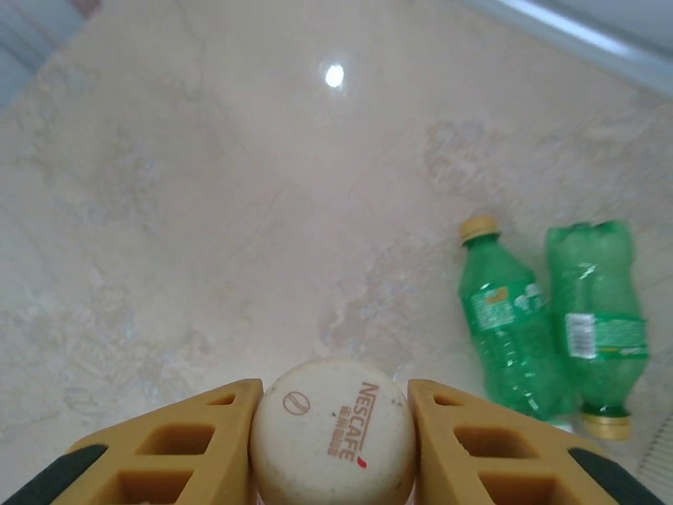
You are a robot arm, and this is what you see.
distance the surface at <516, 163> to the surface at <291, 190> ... 22.0 cm
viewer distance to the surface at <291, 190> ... 42.0 cm
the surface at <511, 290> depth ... 30.4 cm
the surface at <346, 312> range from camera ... 38.0 cm
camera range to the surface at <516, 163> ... 39.2 cm
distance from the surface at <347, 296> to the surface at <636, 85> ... 34.3 cm
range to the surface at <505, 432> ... 7.0 cm
